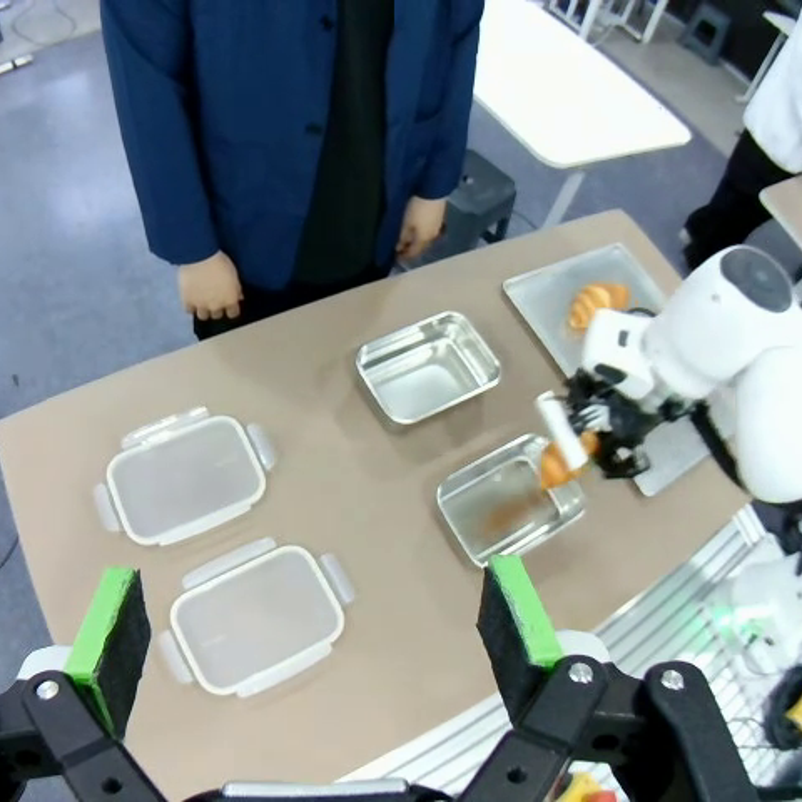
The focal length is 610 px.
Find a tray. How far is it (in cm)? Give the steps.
Location: (423, 368)
Opposite edges: (409, 326), (448, 407)
Apparent span = √((448 − 409)² + (407 − 326)²) = 90 px
True span ≈ 12.7 cm
Depth = focal length × true span ÷ apparent span = 610 × 12.7 ÷ 90 = 86.1 cm
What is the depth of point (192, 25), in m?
0.54
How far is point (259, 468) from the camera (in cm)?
76.6
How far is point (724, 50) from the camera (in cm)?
337.0
